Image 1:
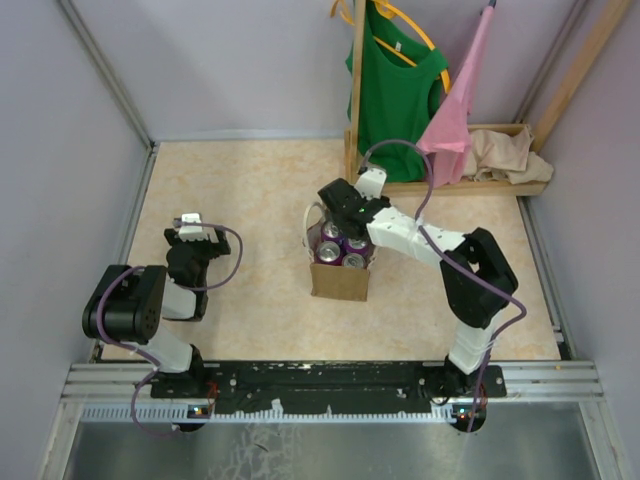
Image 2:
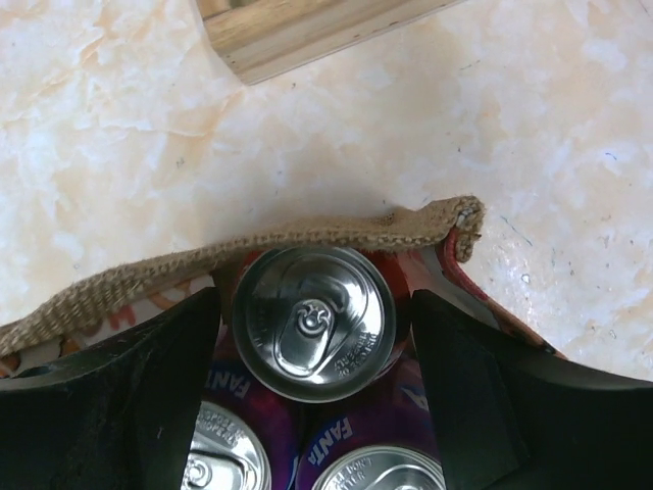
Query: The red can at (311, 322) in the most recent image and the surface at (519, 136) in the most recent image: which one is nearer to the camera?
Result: the red can at (311, 322) in the most recent image
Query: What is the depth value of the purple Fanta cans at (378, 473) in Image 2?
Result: approx. 0.127 m
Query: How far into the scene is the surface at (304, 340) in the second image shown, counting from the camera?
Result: approx. 0.125 m
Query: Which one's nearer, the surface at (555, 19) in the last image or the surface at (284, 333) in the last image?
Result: the surface at (284, 333) in the last image
